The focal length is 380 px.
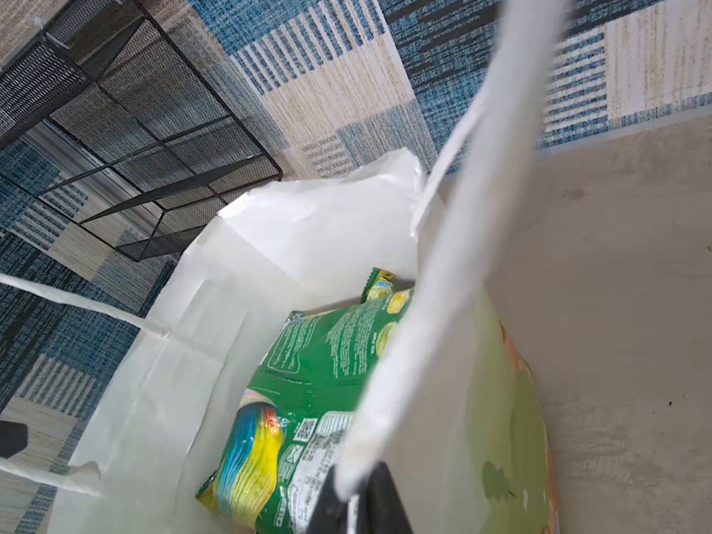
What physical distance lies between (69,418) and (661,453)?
0.851m

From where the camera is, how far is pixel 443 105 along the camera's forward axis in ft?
1.649

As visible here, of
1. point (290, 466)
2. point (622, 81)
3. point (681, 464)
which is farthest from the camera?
point (622, 81)

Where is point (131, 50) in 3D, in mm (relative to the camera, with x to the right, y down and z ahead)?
(-312, -281, 535)

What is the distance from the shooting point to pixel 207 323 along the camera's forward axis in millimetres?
230

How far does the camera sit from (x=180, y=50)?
1.725 ft

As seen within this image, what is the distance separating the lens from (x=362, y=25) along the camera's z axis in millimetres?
453

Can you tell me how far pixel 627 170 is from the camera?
15.98 inches

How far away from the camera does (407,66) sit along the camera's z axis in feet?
1.565

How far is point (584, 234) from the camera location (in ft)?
1.278

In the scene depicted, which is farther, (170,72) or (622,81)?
(170,72)

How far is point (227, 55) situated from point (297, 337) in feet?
1.440

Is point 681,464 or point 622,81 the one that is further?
point 622,81

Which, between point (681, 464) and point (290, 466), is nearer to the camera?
point (290, 466)

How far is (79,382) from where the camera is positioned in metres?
0.703

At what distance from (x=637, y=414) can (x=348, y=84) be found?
0.461 m

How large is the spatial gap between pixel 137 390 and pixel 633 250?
1.352ft

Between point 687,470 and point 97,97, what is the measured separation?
0.815 m

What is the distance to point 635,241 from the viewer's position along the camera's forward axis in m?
0.360

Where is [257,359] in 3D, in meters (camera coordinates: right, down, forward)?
(-0.065, 0.057, 0.251)

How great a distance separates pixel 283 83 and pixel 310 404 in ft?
1.513

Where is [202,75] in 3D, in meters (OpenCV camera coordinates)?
(-0.220, -0.257, 0.550)

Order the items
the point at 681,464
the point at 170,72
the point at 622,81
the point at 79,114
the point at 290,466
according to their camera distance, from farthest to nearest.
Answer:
the point at 79,114, the point at 170,72, the point at 622,81, the point at 681,464, the point at 290,466
